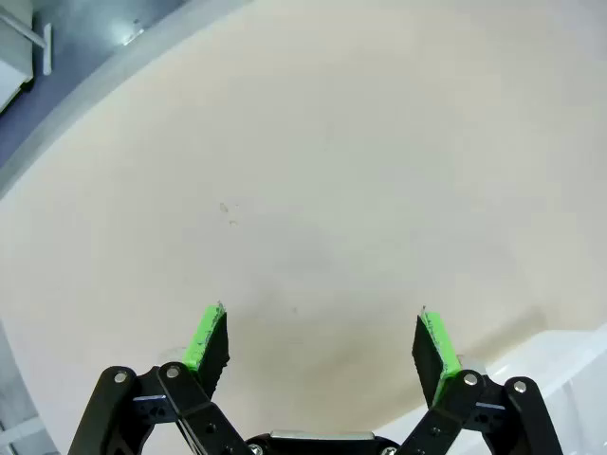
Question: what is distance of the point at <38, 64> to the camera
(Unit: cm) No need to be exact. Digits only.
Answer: 114

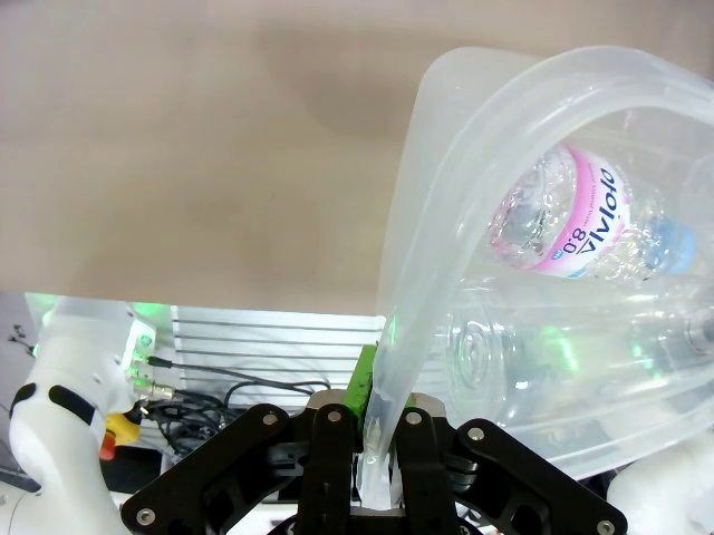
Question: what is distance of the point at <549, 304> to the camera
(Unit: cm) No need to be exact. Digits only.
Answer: 24

